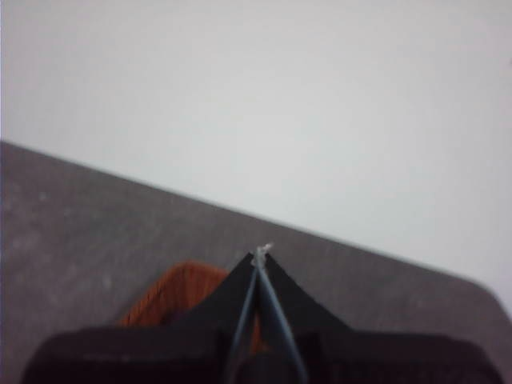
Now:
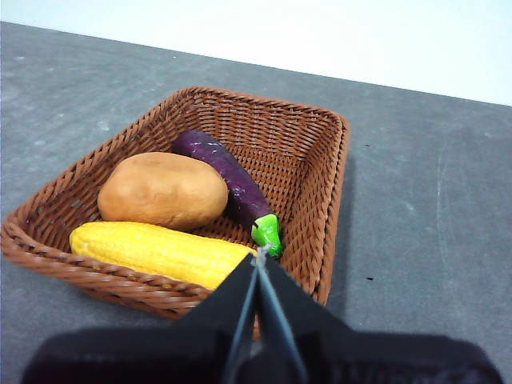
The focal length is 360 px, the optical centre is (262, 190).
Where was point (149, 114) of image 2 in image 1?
[148, 292]
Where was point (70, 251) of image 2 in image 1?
out of view
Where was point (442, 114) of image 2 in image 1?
[386, 278]
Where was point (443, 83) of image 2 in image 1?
[389, 247]
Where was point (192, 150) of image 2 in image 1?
hidden
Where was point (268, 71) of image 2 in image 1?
[248, 220]
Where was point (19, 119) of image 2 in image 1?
[39, 271]
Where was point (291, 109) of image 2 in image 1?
hidden
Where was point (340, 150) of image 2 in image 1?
hidden
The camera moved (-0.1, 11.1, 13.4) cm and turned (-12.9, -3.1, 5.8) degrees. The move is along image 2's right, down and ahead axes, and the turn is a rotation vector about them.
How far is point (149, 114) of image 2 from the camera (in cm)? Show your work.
Same point in image 1: (148, 292)
Lens distortion: small
Without the rotation = (148, 292) rotated by (12.9, 3.1, -5.8) degrees = (179, 217)
Shift in y = 217 - 114 = 103 px
Pixels from centre = 217 - 190 = 27 px
Depth = (focal length * move down - pixels from centre * move ahead) / shift = (360 * 11.1 - 27 * 13.4) / 103 = (3996 - 361.8) / 103 = 3634.2 / 103 = 35.3 cm
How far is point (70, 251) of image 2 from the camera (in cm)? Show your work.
Same point in image 1: out of view, so can't triangulate
Depth by eye: about 23.6 cm
